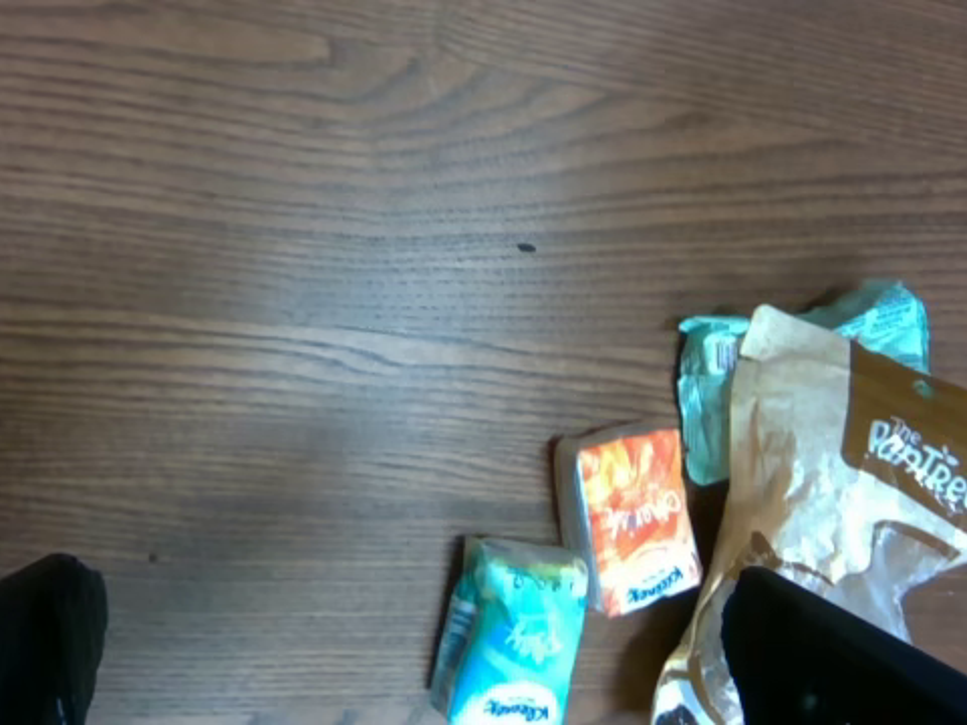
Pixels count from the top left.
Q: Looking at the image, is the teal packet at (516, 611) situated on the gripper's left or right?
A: right
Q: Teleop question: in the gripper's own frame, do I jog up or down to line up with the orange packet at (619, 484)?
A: down
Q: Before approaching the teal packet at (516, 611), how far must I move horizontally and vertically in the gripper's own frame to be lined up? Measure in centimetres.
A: right 4.3; down 12.8
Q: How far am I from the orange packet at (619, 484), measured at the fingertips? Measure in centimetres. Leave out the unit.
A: 20.2
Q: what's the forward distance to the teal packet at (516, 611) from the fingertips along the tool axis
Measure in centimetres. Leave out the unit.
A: 11.7
